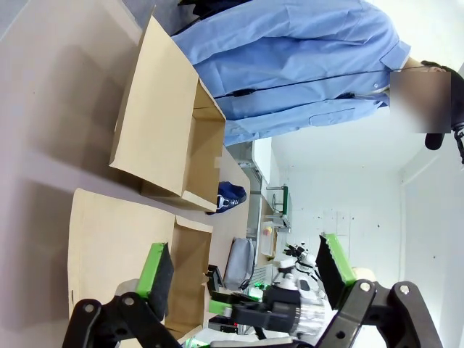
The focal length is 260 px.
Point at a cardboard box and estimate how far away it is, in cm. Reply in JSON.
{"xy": [171, 123], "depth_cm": 40.4}
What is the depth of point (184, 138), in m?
0.45
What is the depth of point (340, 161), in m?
3.84
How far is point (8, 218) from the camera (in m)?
0.21
